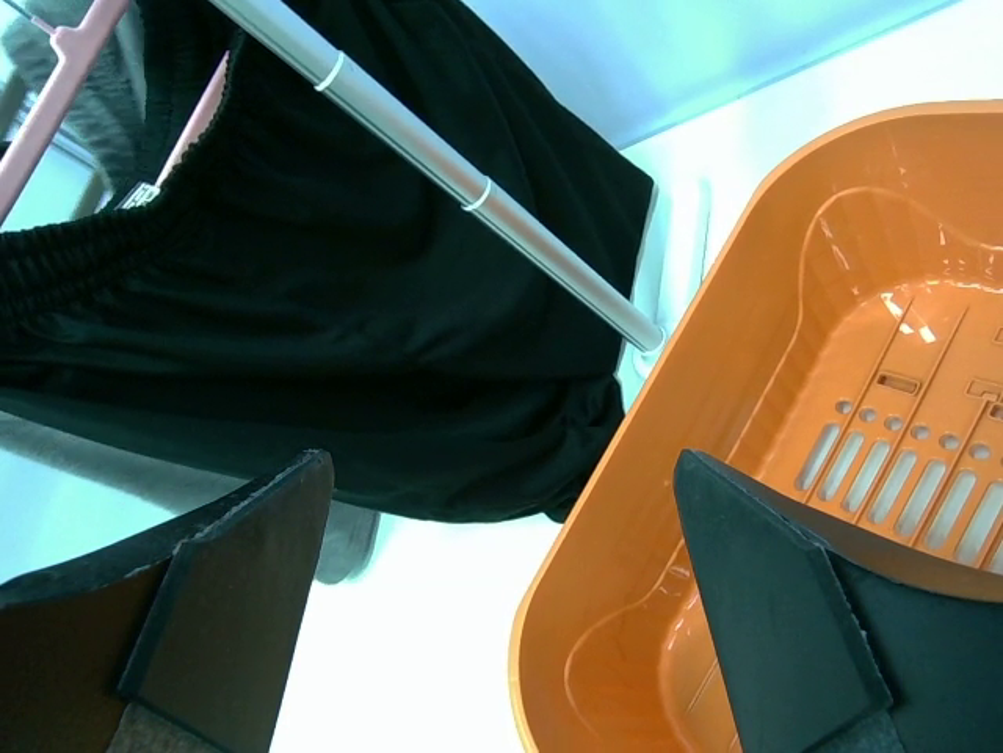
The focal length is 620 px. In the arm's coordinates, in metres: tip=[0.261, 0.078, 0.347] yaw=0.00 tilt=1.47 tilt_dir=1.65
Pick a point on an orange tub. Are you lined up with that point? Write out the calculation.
Orange tub: at (831, 364)
Spot straight below the gripper: (838, 647)
Offset right in the picture ≈ 0.048 m
Offset up in the picture ≈ 0.176 m
Picture right, in the arm's axes = (cos(yaw), sin(yaw)) = (cos(0.00), sin(0.00)) = (1.000, 0.000)
Picture up, in the arm's axes = (-sin(yaw), cos(yaw)) = (0.000, 1.000)
Move = offset right × picture right + offset up × picture up = 0.048 × (1.000, 0.000) + 0.176 × (0.000, 1.000) = (0.048, 0.176) m
New position = tip + move = (0.261, 0.078) + (0.048, 0.176) = (0.309, 0.254) m
Length of the move = √(0.048² + 0.176²) = 0.182 m
Lined up (within 0.02 m)? 0.182 ≥ 0.02, so no
